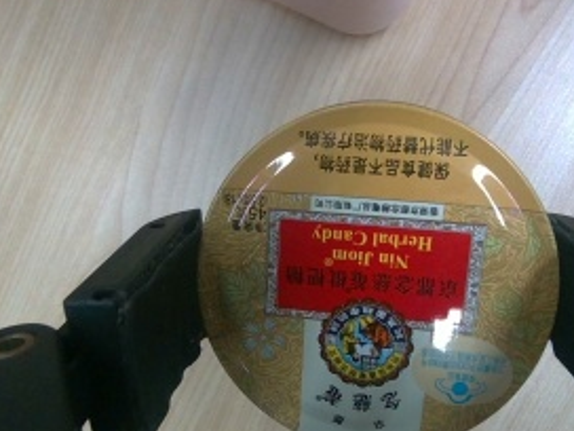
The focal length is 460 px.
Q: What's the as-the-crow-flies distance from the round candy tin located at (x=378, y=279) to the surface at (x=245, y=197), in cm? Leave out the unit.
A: 2.9
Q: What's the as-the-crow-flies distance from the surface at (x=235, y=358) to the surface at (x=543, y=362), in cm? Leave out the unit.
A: 16.2
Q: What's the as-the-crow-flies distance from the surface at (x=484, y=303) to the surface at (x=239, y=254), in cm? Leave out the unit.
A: 4.6
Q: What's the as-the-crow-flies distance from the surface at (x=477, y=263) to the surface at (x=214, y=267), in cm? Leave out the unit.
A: 4.9
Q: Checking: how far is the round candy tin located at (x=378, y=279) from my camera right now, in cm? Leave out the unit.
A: 8.3
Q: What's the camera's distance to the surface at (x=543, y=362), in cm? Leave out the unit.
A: 19.0
